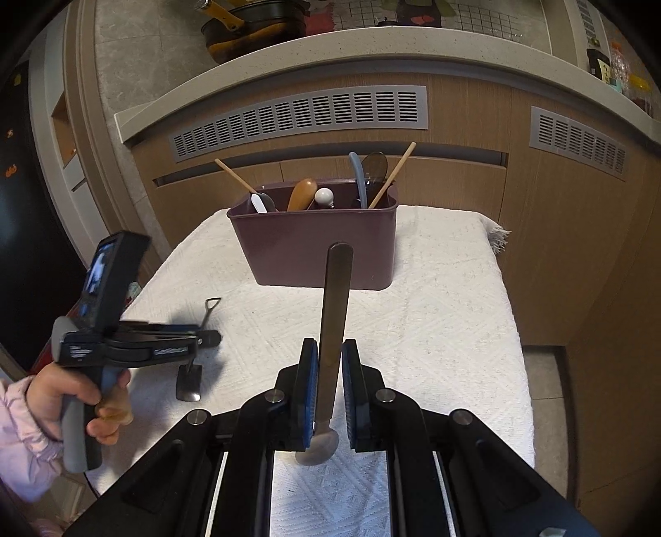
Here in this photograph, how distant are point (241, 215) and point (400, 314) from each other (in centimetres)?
20.2

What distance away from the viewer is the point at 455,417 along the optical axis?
0.062 meters

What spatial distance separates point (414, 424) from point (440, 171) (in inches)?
17.27

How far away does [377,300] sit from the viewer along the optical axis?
28.1cm

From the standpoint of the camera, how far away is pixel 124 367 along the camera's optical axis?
0.128 meters

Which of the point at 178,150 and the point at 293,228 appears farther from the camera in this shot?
the point at 178,150

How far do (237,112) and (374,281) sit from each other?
1.424 ft

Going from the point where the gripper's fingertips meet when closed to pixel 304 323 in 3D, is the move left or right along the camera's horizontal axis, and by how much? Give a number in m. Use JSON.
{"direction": "left", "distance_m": 0.027}

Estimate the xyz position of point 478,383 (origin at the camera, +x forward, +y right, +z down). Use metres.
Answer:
(0.186, 0.134, 0.092)

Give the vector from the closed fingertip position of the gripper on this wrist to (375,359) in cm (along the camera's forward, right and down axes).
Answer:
(9.7, 4.2, 3.6)

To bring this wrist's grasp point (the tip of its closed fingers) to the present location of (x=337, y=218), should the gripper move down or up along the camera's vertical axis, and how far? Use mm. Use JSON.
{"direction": "up", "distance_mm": 96}

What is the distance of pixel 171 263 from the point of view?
0.404 meters

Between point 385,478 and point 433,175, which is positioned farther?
point 433,175

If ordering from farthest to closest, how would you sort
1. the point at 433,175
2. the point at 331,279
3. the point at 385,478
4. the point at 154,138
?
the point at 154,138 → the point at 433,175 → the point at 385,478 → the point at 331,279

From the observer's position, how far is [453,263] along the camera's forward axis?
30.9 centimetres

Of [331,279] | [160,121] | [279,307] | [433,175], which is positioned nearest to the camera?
[331,279]

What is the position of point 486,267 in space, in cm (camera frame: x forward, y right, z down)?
(29.3, 20.9, -1.7)

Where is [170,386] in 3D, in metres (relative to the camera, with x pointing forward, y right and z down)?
(0.220, -0.172, 0.115)

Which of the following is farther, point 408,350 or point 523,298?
point 523,298

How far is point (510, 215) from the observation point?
15.39 inches

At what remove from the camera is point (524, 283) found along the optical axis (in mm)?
471

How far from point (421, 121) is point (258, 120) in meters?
0.305

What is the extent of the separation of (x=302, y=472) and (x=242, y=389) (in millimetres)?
98

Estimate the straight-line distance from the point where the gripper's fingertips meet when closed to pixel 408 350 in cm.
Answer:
12.6

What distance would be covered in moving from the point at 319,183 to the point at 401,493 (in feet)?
1.011

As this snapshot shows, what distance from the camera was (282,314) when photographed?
28.5cm

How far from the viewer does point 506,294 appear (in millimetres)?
259
